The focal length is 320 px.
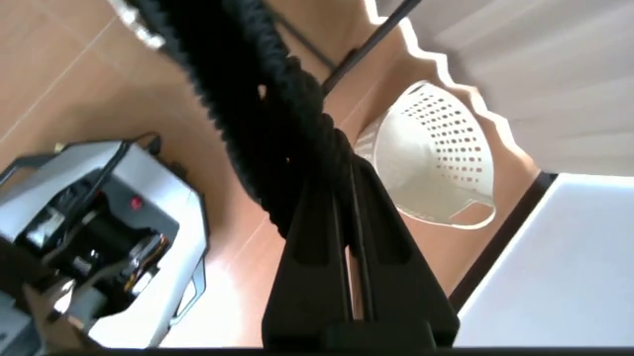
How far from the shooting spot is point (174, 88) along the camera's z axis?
3.654 ft

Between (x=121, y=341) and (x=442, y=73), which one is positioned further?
(x=442, y=73)

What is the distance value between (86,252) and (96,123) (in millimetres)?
444

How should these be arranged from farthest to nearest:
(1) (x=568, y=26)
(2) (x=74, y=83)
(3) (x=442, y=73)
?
1. (3) (x=442, y=73)
2. (2) (x=74, y=83)
3. (1) (x=568, y=26)

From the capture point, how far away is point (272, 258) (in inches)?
47.77

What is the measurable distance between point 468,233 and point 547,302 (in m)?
0.391

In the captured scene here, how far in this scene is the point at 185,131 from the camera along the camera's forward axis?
1.130 metres

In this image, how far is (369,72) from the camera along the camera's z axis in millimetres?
1246

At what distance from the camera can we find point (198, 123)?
3.731ft

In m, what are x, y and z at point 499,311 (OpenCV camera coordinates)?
(0.666, 0.474, 1.159)

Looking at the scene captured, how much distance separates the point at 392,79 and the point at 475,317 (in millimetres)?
974

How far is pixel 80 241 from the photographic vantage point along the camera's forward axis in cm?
87.8

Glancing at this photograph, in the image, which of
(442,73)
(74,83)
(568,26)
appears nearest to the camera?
(568,26)

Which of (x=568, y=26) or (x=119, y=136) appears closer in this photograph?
(x=568, y=26)

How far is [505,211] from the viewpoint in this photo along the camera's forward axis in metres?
1.412

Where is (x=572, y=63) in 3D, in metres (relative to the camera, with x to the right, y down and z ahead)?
(0.704, -0.321, 0.876)

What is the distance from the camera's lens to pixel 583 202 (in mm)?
1159

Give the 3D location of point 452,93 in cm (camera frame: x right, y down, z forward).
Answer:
(55.8, -35.5, 131.5)

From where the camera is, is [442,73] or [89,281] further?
[442,73]

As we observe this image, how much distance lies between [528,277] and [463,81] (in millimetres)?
770

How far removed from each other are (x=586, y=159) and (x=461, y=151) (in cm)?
47.1

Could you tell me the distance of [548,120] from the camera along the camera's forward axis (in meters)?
1.119

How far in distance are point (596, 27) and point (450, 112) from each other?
0.398m
